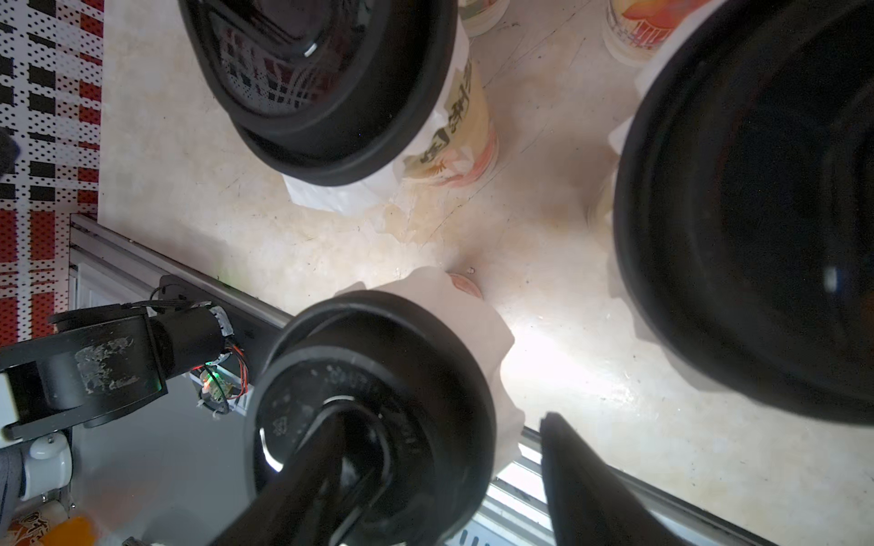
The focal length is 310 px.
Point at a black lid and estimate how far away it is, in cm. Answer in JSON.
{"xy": [326, 76], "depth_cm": 8.4}
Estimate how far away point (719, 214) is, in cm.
6.0
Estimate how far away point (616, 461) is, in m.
0.25
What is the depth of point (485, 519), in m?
0.29
